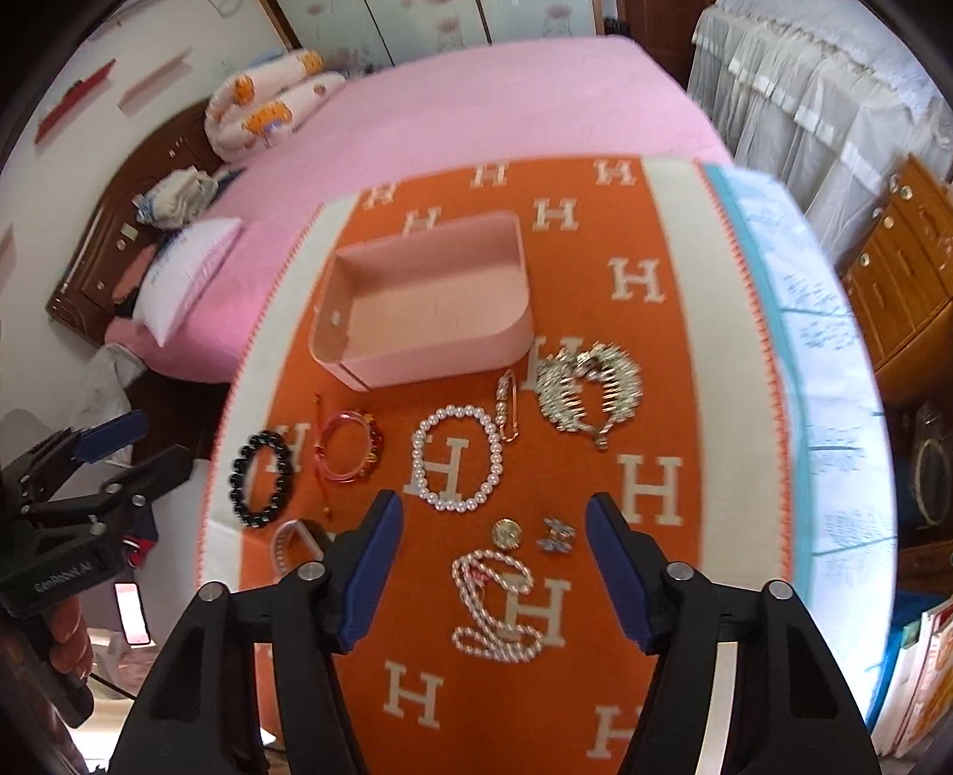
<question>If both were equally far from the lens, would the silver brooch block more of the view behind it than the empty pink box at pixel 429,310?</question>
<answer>no</answer>
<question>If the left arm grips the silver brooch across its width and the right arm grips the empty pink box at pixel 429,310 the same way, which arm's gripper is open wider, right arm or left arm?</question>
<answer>right arm</answer>
